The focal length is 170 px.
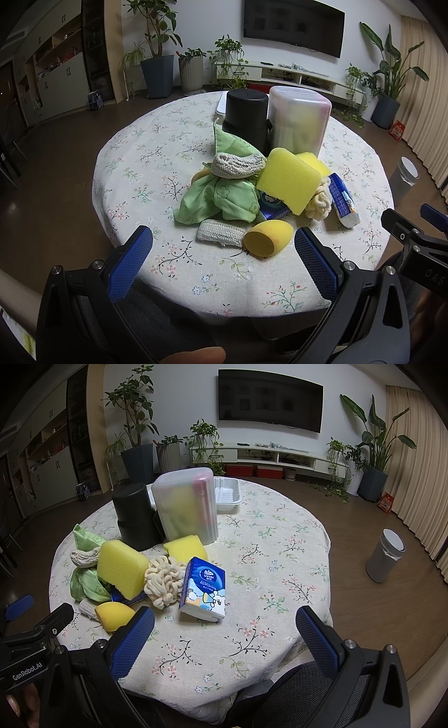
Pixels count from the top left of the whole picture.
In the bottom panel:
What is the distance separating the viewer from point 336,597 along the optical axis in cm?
76.2

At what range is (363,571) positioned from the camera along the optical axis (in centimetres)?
87.2

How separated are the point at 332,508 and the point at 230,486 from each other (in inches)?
57.86

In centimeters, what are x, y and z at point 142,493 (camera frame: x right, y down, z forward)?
(-14.0, -11.2, 25.6)

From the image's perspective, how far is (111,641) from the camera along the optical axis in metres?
0.064

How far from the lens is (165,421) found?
151.6 centimetres

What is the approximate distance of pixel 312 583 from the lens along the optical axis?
0.244 metres

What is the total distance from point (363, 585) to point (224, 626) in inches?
41.46

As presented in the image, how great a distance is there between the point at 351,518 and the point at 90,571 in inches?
75.51

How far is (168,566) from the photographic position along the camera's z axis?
0.656 feet

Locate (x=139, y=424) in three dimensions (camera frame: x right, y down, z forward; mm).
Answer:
(-1005, -1579, 1364)

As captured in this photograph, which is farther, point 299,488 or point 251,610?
point 299,488

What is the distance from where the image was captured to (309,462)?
1.740 m

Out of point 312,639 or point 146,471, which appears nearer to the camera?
point 312,639

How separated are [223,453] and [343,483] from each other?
5.449ft

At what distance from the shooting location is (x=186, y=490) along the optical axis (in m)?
0.244

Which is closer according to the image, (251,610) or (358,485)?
(251,610)
